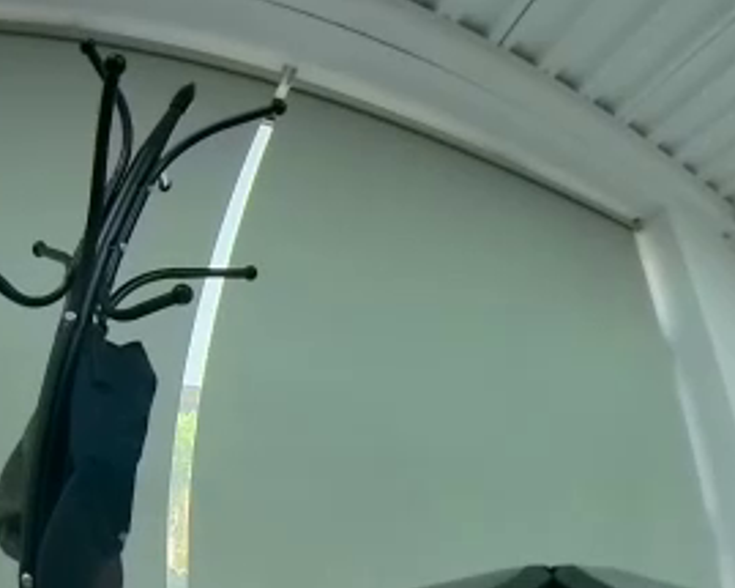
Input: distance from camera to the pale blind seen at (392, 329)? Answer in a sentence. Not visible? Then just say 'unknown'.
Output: By my estimate, the pale blind seen at (392, 329) is 1.15 m from the camera.
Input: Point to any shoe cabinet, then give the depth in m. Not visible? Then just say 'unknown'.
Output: unknown
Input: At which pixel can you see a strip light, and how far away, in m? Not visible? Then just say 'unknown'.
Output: unknown
